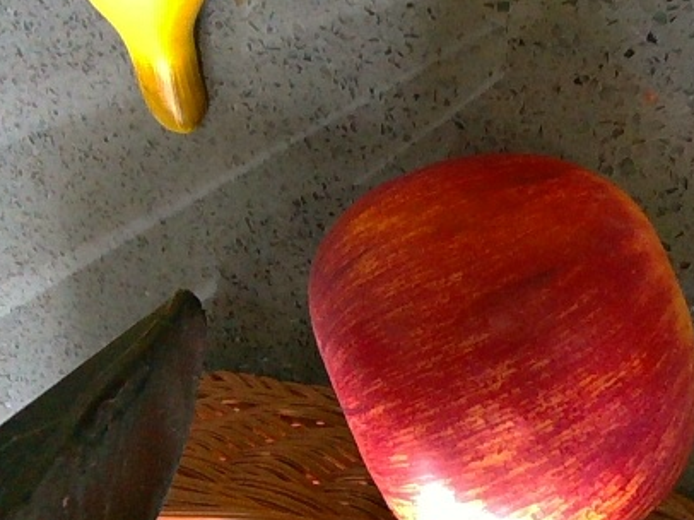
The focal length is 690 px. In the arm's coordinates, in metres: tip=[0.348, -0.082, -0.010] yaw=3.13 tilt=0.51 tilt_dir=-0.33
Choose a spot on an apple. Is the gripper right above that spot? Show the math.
Apple: at (503, 325)
Spot straight below the gripper: (476, 311)
Offset right in the picture ≈ 0.004 m
Offset up in the picture ≈ -0.002 m
Picture right, in the arm's axes = (cos(yaw), sin(yaw)) = (cos(3.13), sin(3.13)) = (-1.000, 0.012)
Picture up, in the arm's axes = (-sin(yaw), cos(yaw)) = (-0.012, -1.000)
Move = offset right × picture right + offset up × picture up = 0.004 × (-1.000, 0.012) + (-0.002) × (-0.012, -1.000) = (-0.004, 0.002) m
Goal = tip + move = (0.348, -0.082) + (-0.004, 0.002) = (0.344, -0.080) m
Distance to move = √((-0.004)² + 0.002²) = 0.004 m
Lined up (within 0.02 m)? 0.004 < 0.02, so yes
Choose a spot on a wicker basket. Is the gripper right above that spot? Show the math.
Wicker basket: at (274, 495)
Spot straight below the gripper: (476, 311)
Offset right in the picture ≈ -0.041 m
Offset up in the picture ≈ -0.056 m
Picture right, in the arm's axes = (cos(yaw), sin(yaw)) = (cos(3.13), sin(3.13)) = (-1.000, 0.012)
Picture up, in the arm's axes = (-sin(yaw), cos(yaw)) = (-0.012, -1.000)
Move = offset right × picture right + offset up × picture up = -0.041 × (-1.000, 0.012) + (-0.056) × (-0.012, -1.000) = (0.042, 0.056) m
Goal = tip + move = (0.348, -0.082) + (0.042, 0.056) = (0.390, -0.026) m
Distance to move = √(0.042² + 0.056²) = 0.070 m
Lined up (within 0.02 m)? 0.070 ≥ 0.02, so no
